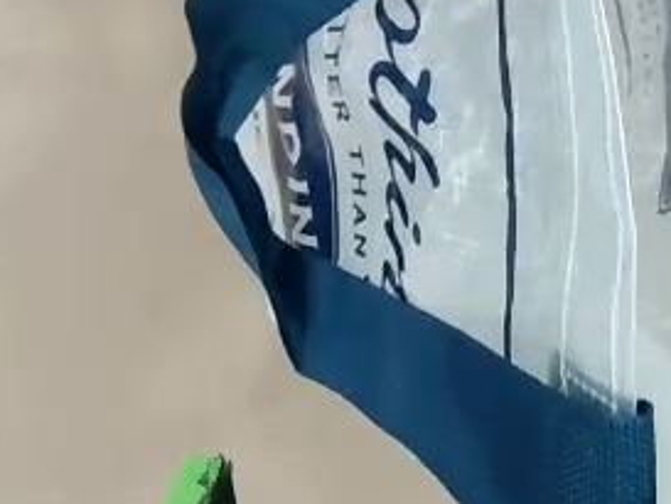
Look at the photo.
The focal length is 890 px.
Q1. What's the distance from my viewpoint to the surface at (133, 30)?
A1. About 38.7 centimetres from the camera.

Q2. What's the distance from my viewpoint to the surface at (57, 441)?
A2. About 42.5 centimetres from the camera.

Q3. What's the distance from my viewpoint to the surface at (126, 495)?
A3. About 43.5 centimetres from the camera.

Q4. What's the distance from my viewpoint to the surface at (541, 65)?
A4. About 14.0 centimetres from the camera.

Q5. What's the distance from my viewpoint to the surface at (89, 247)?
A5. About 40.7 centimetres from the camera.

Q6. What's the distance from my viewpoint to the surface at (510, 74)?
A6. About 14.8 centimetres from the camera.

